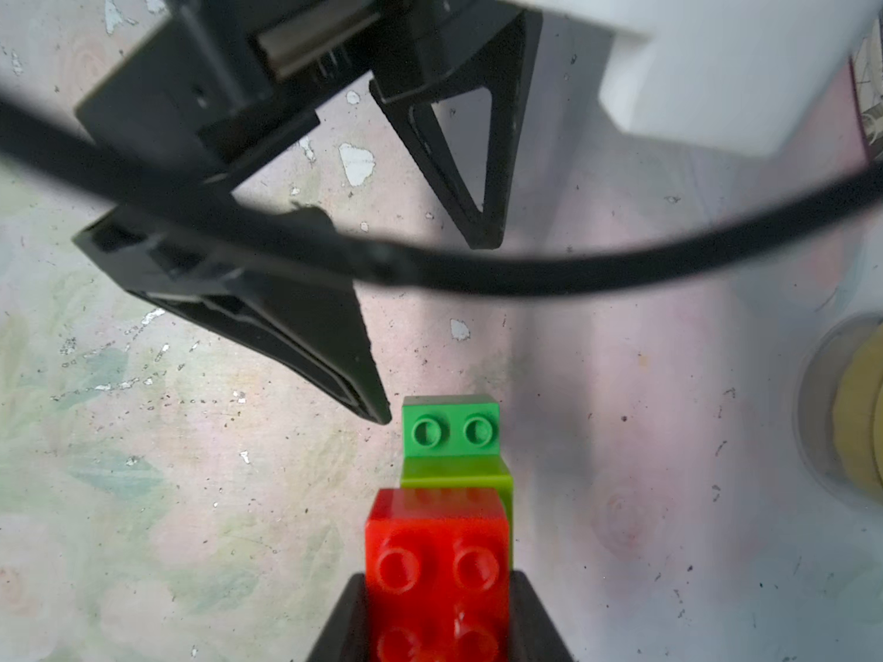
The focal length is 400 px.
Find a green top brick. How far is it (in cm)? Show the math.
Location: (451, 425)
Endpoints: (403, 427), (498, 424)
Size in pixels = √((498 - 403)² + (427 - 424)²) = 95 px
Actual size ≈ 2.6 cm
Depth = focal length · actual size / size in pixels = 400 · 2.6 / 95 = 10.9 cm
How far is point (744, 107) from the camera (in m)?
0.06
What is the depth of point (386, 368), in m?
0.23
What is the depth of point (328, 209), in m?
0.22
